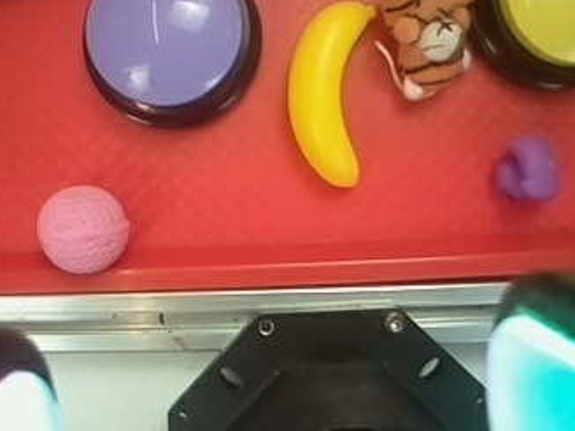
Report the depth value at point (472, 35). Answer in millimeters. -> approx. 290 millimeters
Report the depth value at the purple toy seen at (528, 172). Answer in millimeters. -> approx. 270 millimeters
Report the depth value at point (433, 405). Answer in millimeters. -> approx. 286 millimeters
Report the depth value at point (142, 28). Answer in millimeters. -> approx. 260 millimeters
